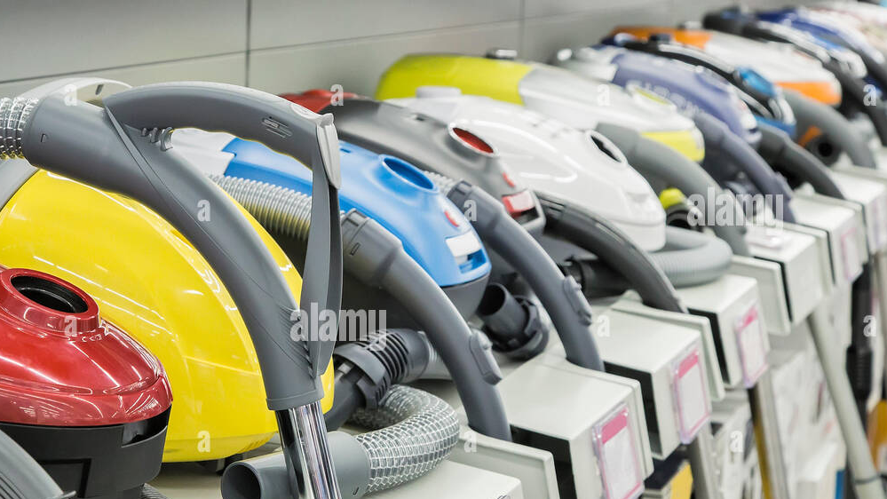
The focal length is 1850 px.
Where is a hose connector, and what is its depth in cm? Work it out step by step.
Location: (512, 322)
Endpoints: (484, 291), (541, 352)
Size in the image = sqrt((541 - 484)^2 + (352 - 291)^2) = 83 px
Actual size: about 9.0 cm
Distance from the camera = focal length * actual size / size in the image = 1850 * 9.0 / 83 = 200.6 cm
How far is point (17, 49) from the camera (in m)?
2.014
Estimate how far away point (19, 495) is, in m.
1.243
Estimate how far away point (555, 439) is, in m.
1.778
